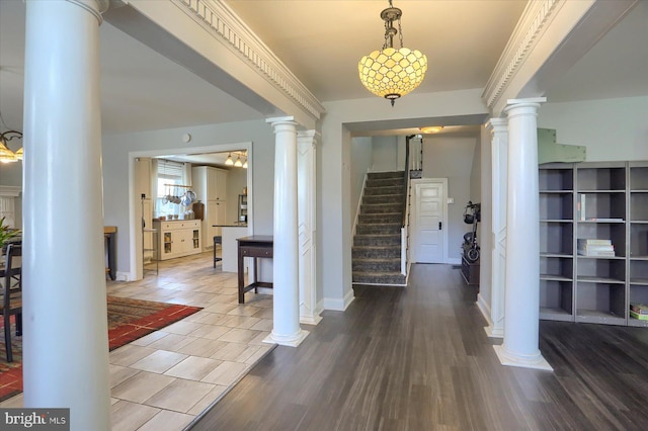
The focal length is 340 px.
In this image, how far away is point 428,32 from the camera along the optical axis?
257 cm

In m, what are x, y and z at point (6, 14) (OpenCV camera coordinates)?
(-2.12, -1.34, 2.24)

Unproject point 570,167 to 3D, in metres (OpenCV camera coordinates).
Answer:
(2.88, -0.56, 3.92)

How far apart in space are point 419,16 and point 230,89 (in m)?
1.46

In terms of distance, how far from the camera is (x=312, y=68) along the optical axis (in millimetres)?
3217

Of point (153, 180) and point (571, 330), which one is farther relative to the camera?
point (153, 180)

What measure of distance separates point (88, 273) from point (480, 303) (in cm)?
438

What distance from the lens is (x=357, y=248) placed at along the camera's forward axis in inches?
254

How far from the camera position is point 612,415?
2.15 m

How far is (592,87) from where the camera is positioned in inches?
140

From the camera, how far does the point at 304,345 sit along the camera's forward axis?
3.28m

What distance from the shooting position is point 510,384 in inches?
99.0

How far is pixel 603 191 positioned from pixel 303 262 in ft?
11.5

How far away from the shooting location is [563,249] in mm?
4086

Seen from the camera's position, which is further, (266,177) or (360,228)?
(360,228)

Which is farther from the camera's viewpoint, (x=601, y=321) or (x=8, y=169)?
(x=8, y=169)

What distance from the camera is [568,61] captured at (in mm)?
2135

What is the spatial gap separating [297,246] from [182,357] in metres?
1.45

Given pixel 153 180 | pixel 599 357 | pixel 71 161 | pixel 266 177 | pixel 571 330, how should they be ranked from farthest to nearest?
1. pixel 153 180
2. pixel 266 177
3. pixel 571 330
4. pixel 599 357
5. pixel 71 161

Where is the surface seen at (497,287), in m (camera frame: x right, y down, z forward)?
(1.81, 0.76, 3.50)

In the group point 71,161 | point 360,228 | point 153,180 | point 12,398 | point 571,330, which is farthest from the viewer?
point 153,180

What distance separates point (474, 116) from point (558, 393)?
2.90 meters

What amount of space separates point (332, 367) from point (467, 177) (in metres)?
6.30
